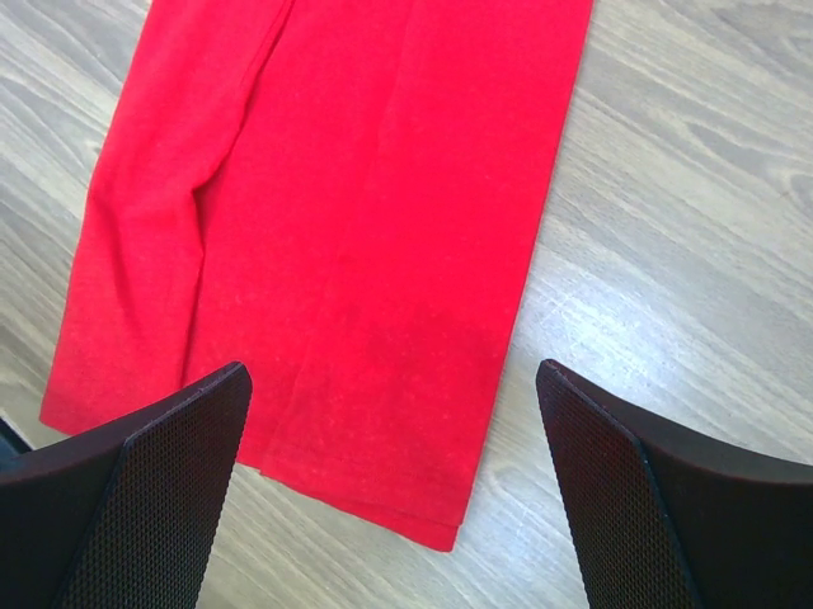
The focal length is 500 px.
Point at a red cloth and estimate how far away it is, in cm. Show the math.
Position in the image: (323, 171)
Edges: (95, 169), (524, 277)
Span in pixels = sqrt((524 - 95)**2 + (277 - 169)**2) = 442 px
True span ~ 27.3 cm
Depth = focal length * true span / span in pixels = 500 * 27.3 / 442 = 30.9 cm
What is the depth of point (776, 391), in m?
0.25
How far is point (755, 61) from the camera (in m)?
0.26
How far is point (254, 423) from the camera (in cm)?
29.8
